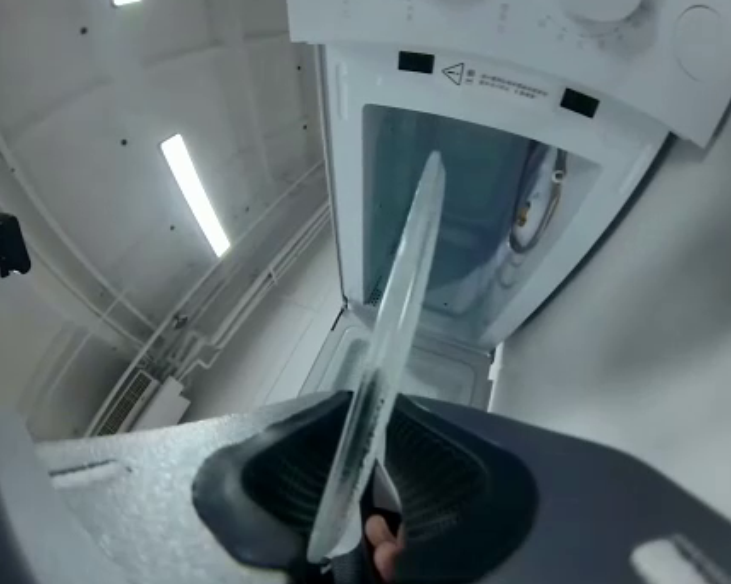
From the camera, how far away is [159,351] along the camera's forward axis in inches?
90.04

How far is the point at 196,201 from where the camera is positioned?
5.640ft

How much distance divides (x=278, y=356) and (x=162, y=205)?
2087mm

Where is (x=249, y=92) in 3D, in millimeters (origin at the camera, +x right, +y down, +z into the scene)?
(-1459, -2440, 2489)

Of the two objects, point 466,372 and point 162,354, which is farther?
point 162,354

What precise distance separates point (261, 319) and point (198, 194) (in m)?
1.849

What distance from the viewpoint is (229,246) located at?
223.9 centimetres

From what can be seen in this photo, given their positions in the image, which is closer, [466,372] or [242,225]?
[466,372]

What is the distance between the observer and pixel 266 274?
291.2 cm

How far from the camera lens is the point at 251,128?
280.7 centimetres

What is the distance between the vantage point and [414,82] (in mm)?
116

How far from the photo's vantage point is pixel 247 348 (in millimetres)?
2988

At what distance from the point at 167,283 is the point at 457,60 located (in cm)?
330.2

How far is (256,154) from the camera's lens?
10.137 feet

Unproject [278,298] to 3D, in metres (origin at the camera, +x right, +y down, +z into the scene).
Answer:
(-1.168, 0.101, 3.365)

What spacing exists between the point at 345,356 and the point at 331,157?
248mm

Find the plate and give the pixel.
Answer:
(396, 302)

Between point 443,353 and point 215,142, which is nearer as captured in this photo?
point 443,353
